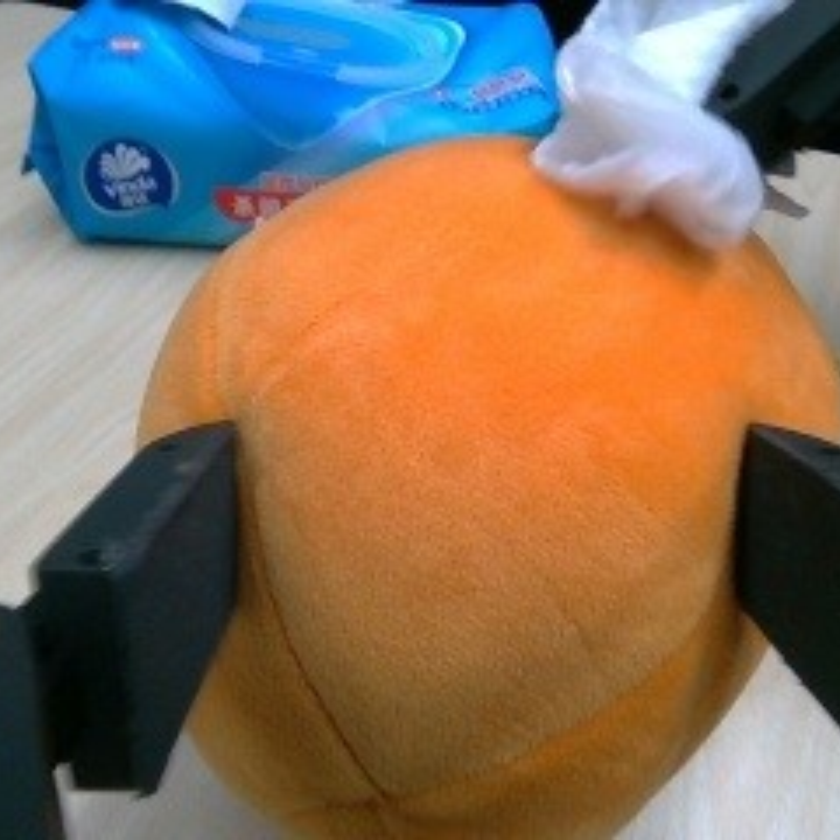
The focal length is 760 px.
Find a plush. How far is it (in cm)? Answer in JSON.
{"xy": [488, 362], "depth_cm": 8.5}
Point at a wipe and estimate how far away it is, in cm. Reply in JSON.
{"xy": [638, 148], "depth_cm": 10.7}
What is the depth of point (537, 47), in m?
0.302
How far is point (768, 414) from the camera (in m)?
0.096
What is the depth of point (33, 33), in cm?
47.1
